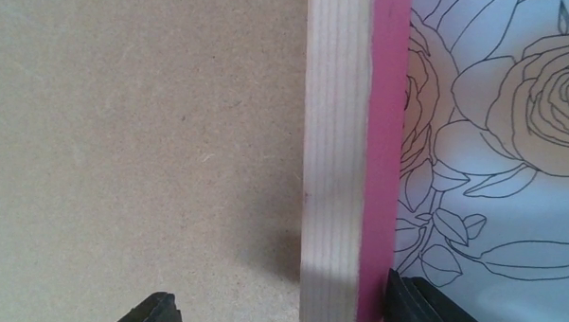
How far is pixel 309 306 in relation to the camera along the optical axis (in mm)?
92

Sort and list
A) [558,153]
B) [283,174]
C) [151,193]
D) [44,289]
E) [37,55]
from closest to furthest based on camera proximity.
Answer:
1. [558,153]
2. [283,174]
3. [151,193]
4. [37,55]
5. [44,289]

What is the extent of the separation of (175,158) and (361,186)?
0.068 m

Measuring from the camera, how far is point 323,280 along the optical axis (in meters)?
0.088

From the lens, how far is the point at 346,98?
0.080 meters

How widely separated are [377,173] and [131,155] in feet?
0.295

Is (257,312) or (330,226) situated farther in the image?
(257,312)

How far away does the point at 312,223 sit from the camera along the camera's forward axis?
0.088m

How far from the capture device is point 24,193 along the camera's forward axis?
182 mm

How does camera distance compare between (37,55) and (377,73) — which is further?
(37,55)

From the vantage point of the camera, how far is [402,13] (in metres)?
0.086

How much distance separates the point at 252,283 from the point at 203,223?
24mm

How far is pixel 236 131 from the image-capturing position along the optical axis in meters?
0.113

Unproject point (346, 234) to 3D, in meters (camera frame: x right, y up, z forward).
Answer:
(0.013, -0.015, 0.084)

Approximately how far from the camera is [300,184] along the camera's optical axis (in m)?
0.104

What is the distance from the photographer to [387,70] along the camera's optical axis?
0.083 m

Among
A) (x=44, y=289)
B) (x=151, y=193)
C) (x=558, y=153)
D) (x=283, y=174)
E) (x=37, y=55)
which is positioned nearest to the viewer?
(x=558, y=153)

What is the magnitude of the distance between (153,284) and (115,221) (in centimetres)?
2.8

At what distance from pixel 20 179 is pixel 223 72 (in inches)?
5.11

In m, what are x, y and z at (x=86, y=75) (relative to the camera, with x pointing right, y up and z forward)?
(-0.072, 0.031, 0.145)

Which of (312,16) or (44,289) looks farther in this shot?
(44,289)

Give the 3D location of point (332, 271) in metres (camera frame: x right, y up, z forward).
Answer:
(0.010, -0.024, 0.087)

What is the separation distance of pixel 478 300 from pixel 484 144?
0.034m
